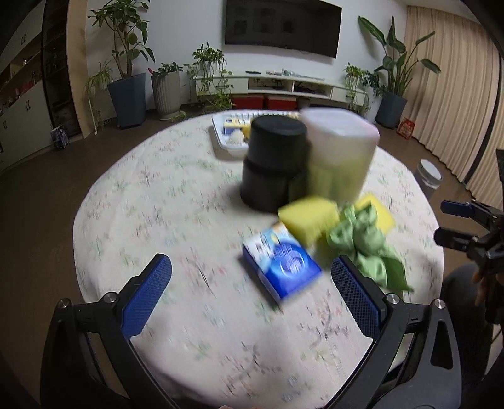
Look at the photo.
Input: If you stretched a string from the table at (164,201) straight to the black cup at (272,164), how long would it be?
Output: about 164 mm
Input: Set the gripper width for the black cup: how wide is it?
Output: about 70 mm
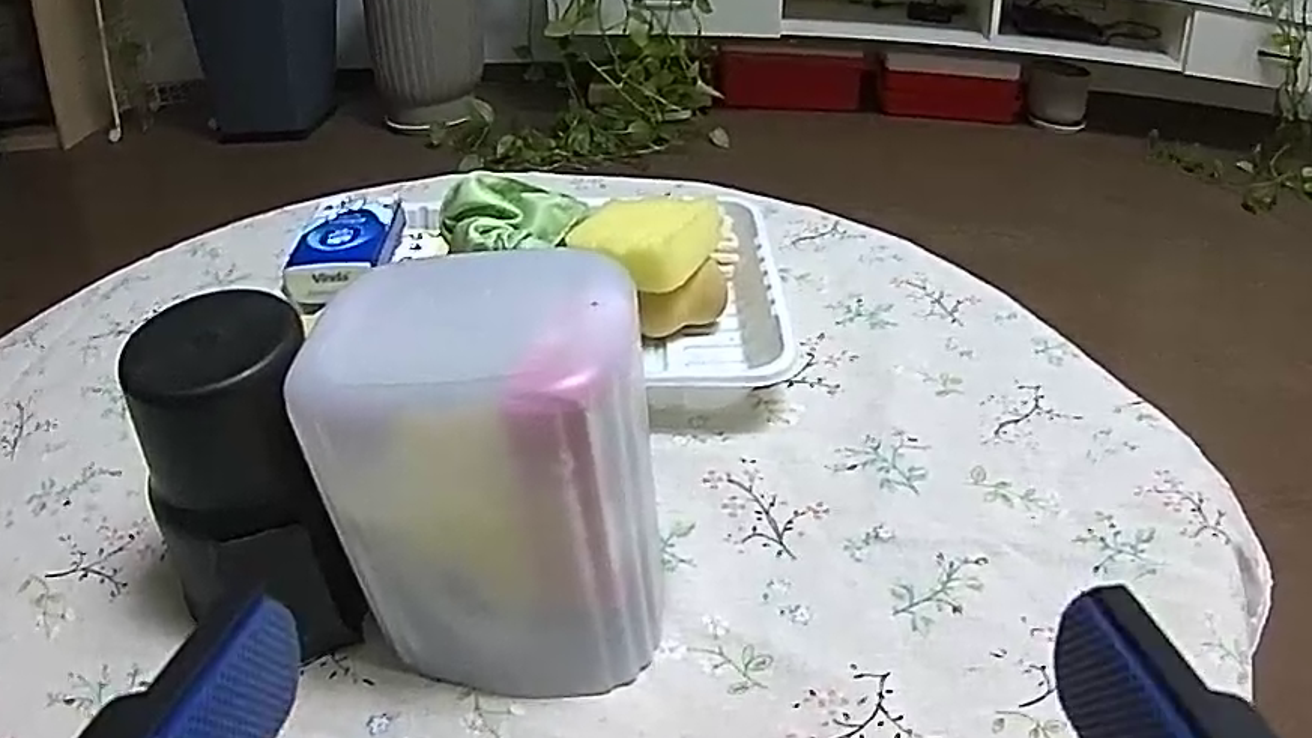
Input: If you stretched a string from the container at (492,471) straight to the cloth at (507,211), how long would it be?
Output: about 246 mm
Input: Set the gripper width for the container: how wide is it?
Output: about 101 mm
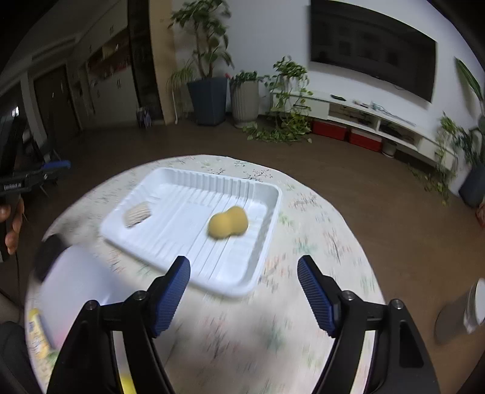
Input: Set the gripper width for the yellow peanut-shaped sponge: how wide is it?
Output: about 38 mm
